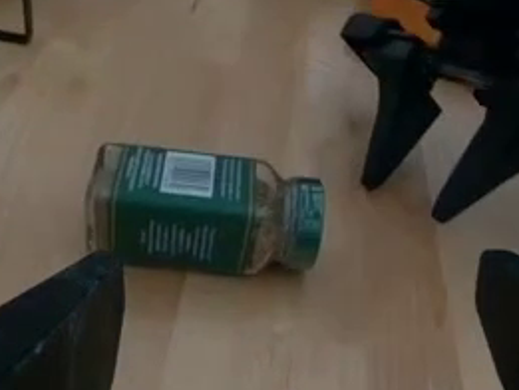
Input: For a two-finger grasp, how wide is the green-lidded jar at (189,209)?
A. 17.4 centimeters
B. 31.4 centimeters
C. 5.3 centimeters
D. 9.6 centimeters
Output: C. 5.3 centimeters
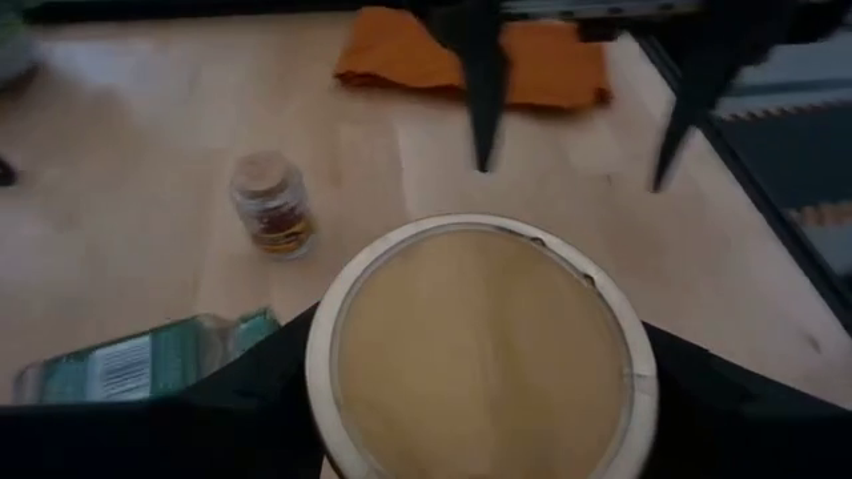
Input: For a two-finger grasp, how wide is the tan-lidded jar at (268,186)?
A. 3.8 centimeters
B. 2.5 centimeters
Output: A. 3.8 centimeters
